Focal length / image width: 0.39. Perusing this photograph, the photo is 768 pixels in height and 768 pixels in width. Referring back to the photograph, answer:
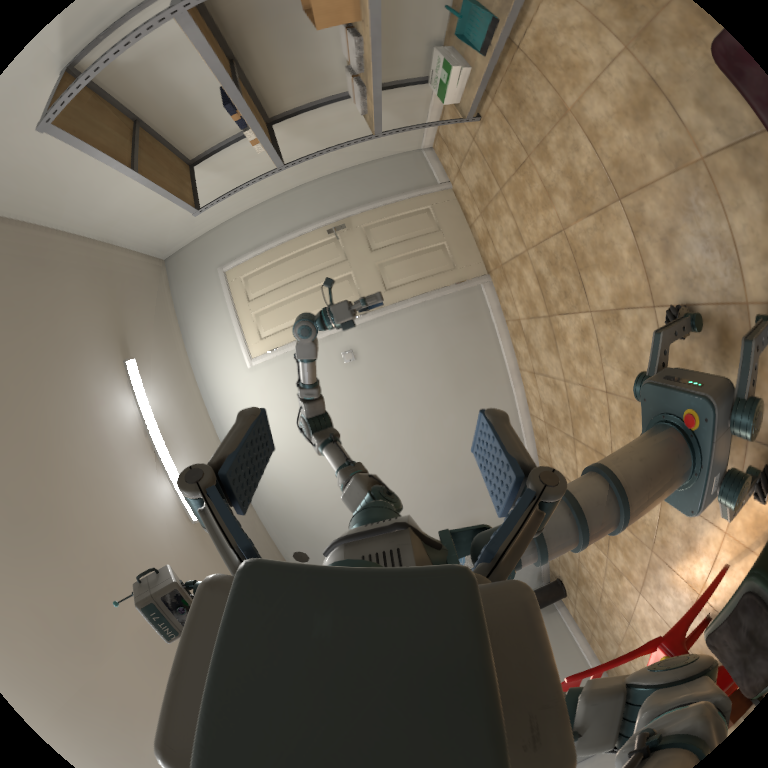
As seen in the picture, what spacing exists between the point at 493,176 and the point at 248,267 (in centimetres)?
191.0

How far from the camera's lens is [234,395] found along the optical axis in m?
2.258

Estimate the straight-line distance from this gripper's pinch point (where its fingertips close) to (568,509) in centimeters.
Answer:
48.9

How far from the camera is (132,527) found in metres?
1.098

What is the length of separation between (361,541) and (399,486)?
2029 millimetres

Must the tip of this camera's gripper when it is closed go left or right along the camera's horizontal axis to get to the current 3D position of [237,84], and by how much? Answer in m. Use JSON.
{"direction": "left", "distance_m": 0.572}

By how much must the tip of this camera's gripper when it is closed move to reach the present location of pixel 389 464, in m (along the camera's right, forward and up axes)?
(0.050, 2.211, -0.631)

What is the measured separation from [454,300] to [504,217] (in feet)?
2.525

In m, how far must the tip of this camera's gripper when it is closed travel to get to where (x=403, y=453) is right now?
2.267

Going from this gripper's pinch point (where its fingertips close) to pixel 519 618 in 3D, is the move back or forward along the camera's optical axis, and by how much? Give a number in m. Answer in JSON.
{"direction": "back", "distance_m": 0.096}

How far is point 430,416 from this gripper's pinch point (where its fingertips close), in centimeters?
219.4

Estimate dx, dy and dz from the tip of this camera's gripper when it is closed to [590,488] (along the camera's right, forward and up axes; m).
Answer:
(0.384, 0.295, -0.171)

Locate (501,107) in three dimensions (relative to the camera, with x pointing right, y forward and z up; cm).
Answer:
(58.1, 92.9, 136.6)

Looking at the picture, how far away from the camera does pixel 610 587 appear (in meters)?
1.290

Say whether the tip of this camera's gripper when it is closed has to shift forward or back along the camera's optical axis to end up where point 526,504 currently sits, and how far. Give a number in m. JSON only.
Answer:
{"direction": "back", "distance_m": 0.055}

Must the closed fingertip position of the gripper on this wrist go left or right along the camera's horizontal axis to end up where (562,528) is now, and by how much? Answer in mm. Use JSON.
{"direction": "right", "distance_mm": 317}

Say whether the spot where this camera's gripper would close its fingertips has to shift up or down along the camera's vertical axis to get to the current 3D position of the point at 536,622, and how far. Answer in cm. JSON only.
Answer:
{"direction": "down", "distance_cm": 2.3}

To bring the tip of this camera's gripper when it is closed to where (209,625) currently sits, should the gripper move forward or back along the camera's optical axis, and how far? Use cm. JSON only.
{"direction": "back", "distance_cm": 10.0}

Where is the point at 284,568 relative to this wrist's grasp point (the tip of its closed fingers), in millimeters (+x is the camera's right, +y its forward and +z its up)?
(-7, -104, -2)

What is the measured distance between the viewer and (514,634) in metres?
0.036
